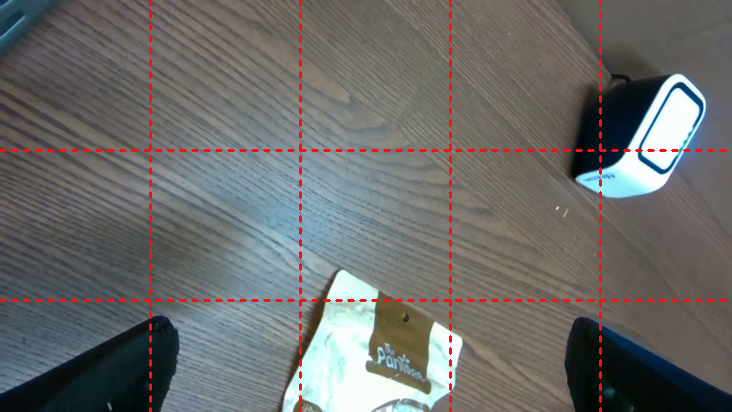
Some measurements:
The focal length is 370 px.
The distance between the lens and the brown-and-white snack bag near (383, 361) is 301 millimeters.
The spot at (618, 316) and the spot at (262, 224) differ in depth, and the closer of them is the spot at (262, 224).
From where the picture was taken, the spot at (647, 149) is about 383 millimeters away.
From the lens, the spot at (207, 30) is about 246 millimeters away.
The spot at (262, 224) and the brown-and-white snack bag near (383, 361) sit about 147 millimeters from each other.
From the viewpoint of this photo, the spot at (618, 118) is 397 millimeters away.
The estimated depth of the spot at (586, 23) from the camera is 427 millimeters.
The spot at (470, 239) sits 359 millimeters from the camera.
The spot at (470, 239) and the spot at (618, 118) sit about 216 millimeters from each other.
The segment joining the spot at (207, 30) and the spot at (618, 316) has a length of 564 millimeters.
